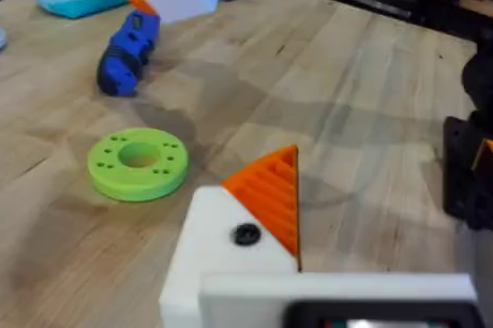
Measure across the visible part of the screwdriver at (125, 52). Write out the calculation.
Real span ≈ 5.4 cm
Edges: (107, 45), (148, 62)
Apparent span = √((148 - 107)² + (62 - 45)²) = 44 px
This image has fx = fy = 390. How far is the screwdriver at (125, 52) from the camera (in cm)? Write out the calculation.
Distance = focal length × real span / apparent span = 390 × 5.4 / 44 = 47.9 cm
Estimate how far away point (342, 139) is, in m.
0.485
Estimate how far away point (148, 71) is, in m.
0.524
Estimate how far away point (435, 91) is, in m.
0.641
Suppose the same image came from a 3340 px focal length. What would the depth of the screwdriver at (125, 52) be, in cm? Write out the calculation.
Distance = focal length × real span / apparent span = 3340 × 5.4 / 44 = 409.9 cm
